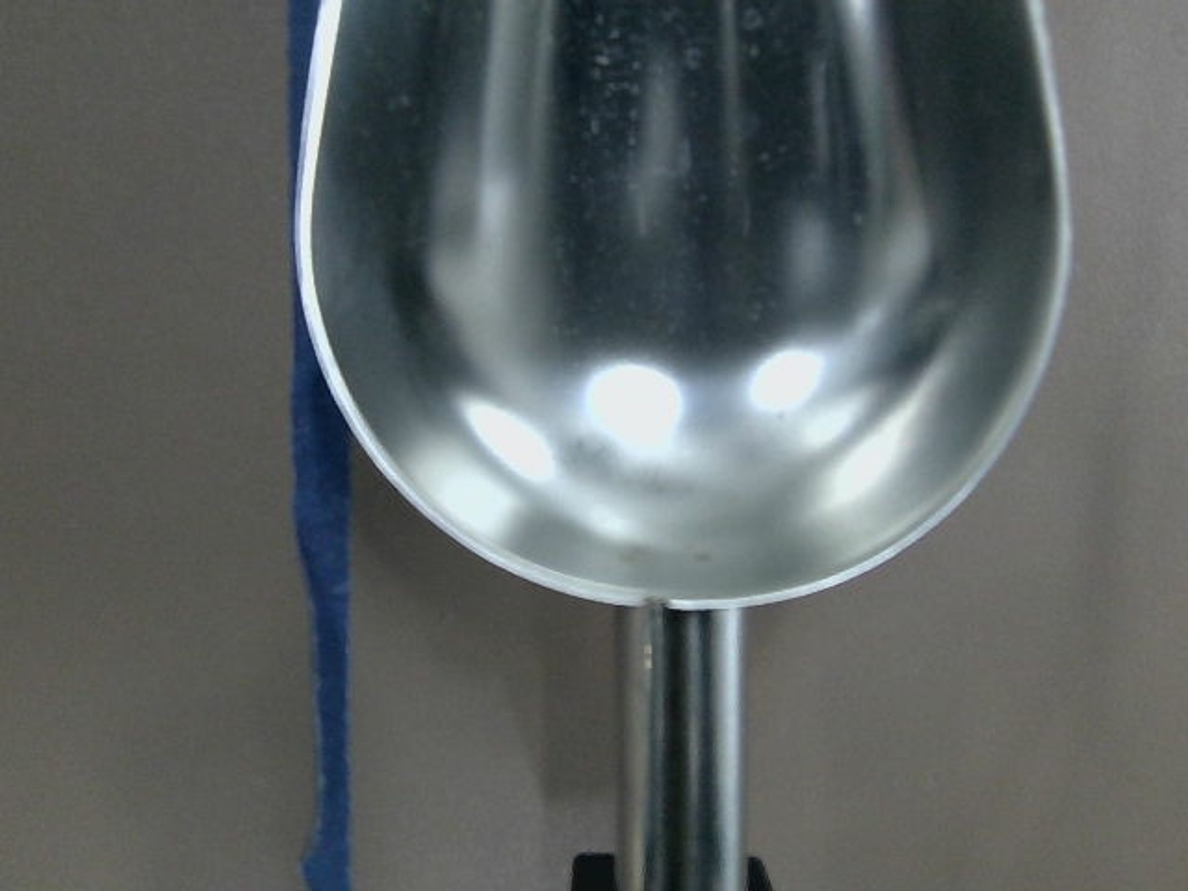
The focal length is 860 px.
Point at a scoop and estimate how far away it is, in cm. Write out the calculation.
Position in the image: (682, 288)
Endpoints: (364, 445), (1003, 445)
Span in pixels = 1003 - 364 = 639 px
True span ≈ 9.5 cm
Depth = focal length * true span / span in pixels = 860 * 9.5 / 639 = 12.8 cm
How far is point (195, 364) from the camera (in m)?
0.147
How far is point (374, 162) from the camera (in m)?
0.125
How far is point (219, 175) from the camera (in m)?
0.142
